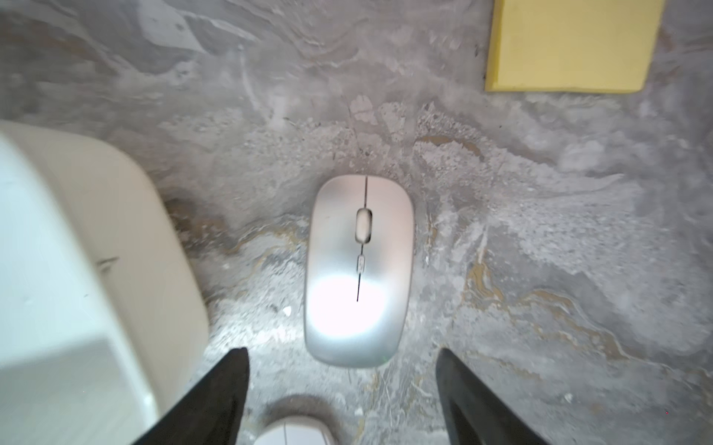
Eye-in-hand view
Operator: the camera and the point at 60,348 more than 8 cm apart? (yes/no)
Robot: yes
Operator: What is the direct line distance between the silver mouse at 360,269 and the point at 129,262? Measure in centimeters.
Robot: 10.3 cm
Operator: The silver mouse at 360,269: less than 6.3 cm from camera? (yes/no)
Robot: no
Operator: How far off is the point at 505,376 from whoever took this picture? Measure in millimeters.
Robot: 170 mm
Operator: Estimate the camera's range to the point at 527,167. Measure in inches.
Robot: 5.6 in
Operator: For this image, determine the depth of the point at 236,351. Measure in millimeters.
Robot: 90 mm
